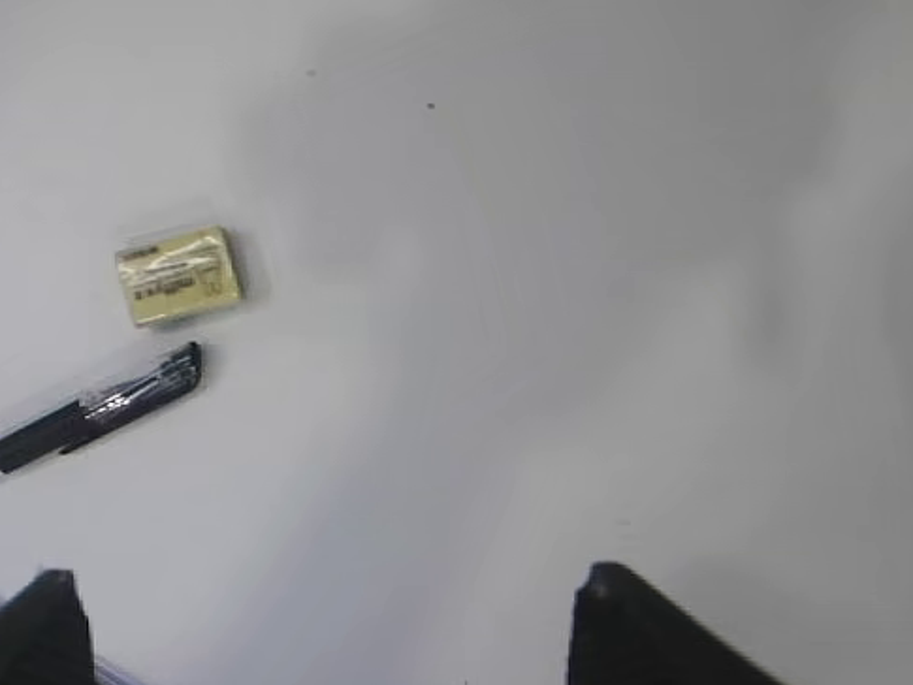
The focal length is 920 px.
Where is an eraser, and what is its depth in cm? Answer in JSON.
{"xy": [181, 277], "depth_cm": 26.3}
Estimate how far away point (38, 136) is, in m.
0.276
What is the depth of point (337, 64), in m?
0.271
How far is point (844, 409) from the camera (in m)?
0.266
